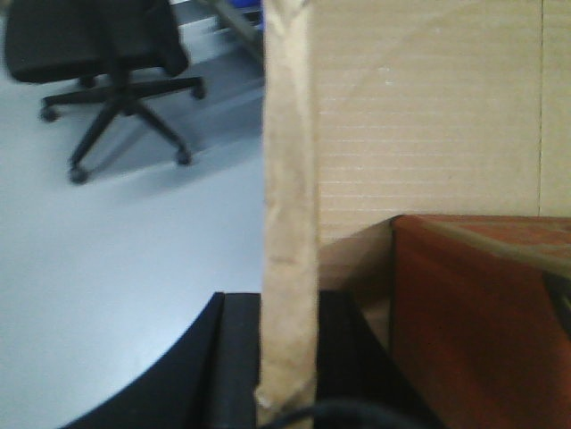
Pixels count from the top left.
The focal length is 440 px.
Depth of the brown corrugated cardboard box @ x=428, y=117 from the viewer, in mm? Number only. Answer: 248
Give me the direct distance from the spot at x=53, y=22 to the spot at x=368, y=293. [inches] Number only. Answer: 40.9
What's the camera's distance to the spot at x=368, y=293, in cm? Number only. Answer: 25.7
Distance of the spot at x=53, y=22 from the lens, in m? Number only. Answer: 1.009
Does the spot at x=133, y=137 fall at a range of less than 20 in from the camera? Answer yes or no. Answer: No.
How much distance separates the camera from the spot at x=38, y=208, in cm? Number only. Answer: 105.6
